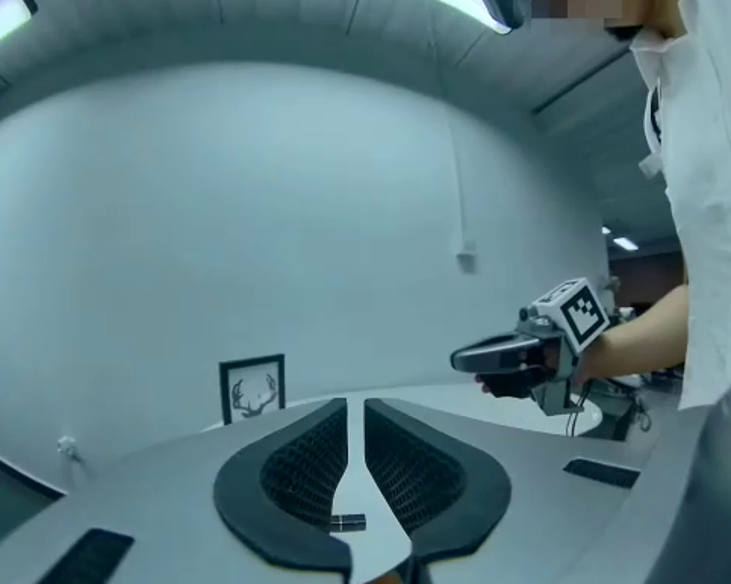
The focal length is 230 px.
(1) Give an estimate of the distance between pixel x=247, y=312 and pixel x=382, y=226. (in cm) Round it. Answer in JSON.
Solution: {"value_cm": 59}
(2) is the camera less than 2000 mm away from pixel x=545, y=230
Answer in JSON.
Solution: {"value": true}
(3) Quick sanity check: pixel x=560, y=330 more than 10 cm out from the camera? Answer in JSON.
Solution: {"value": true}
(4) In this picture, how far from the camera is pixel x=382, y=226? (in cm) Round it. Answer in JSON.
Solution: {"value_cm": 87}
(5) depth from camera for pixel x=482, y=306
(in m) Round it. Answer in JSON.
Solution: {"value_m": 1.00}
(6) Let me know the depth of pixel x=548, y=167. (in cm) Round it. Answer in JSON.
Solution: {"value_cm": 128}
